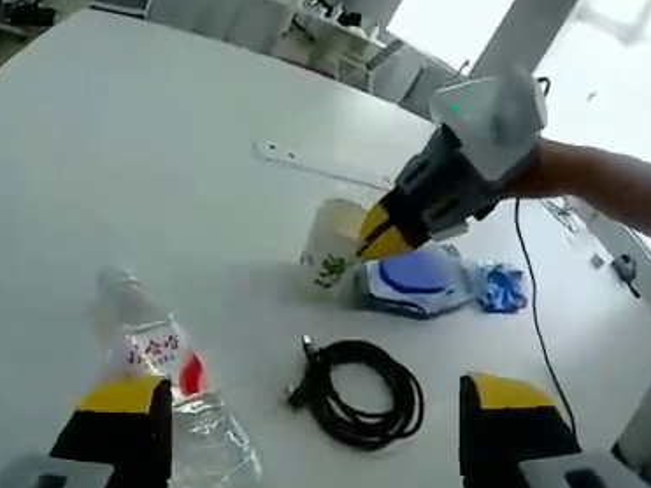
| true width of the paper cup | 0.047 m |
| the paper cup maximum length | 0.092 m |
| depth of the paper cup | 0.333 m |
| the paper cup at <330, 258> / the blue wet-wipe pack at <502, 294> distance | 0.353 m |
